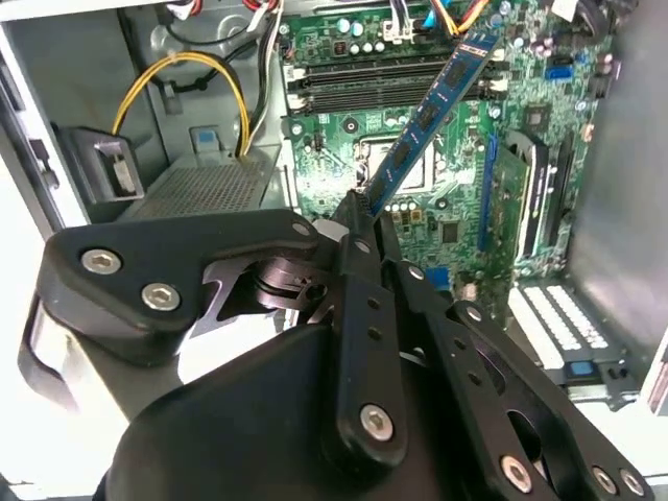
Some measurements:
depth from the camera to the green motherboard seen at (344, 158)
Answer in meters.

0.341

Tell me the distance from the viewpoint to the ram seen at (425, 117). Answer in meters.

0.156

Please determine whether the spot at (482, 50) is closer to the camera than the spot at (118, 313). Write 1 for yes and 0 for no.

0

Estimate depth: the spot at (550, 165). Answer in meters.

0.341

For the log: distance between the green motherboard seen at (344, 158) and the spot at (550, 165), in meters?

0.171

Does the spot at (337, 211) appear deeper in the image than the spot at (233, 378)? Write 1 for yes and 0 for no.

1

